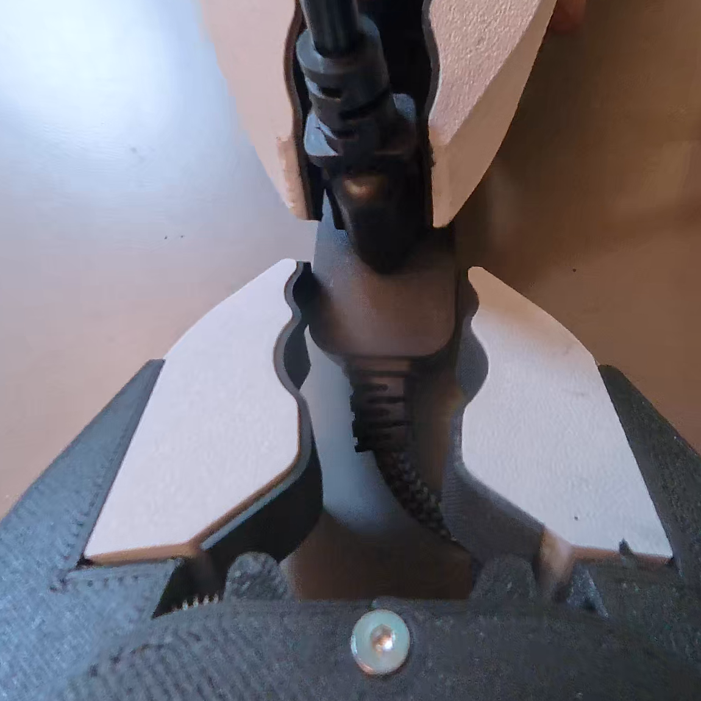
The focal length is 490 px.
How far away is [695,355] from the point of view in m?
0.143

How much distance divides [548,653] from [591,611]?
0.012 m

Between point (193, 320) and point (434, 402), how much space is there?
0.081 m

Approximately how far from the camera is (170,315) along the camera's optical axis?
0.163 metres

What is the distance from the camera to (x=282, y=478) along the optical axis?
0.074 m

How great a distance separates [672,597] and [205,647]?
52 mm

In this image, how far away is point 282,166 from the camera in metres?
0.107

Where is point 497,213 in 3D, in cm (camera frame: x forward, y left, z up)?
(15.7, -4.9, 4.7)

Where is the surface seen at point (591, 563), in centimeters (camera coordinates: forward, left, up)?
(6.2, -3.0, -2.6)

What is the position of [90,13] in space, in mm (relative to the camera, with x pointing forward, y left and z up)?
(187, 100, 132)

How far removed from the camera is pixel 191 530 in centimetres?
6.8

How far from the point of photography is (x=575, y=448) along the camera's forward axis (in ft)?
0.248

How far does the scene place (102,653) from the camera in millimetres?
54

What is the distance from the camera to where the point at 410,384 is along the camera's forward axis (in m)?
0.125

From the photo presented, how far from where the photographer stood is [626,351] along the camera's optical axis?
14.6 cm
